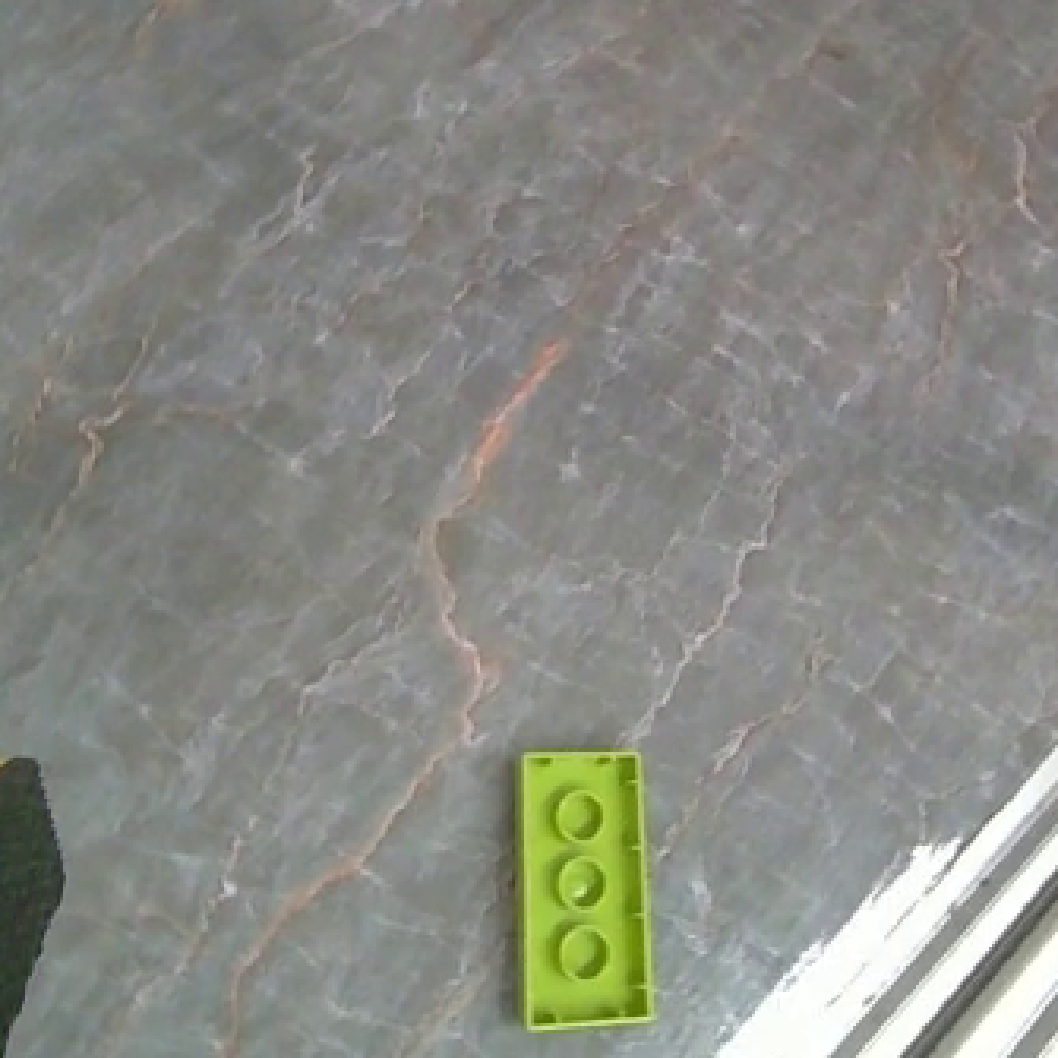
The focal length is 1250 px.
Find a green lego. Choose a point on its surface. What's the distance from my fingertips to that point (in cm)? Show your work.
Where the fingertips would meet: pixel (657, 819), depth ≈ 9.4 cm
Green lego: pixel (582, 863), depth ≈ 31.5 cm
Ahead = object depth - fingertip depth = 31.5 - 9.4 = 22.1 cm
Right of the fingertips ≈ -1.6 cm
Down from the fingertips ≈ 9.3 cm
Total distance = √(ahead² + right² + down²) = √(22.1² + (-1.6)² + 9.3²) = 24.0 cm
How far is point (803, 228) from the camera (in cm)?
43.5
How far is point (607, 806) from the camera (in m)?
0.319
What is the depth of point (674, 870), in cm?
33.0
